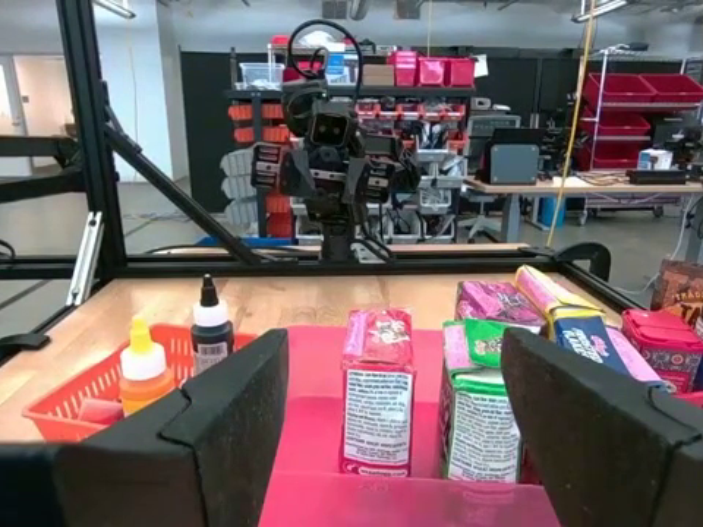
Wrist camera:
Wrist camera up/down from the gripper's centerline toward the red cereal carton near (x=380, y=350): down
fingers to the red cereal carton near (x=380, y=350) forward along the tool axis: 13.1 cm
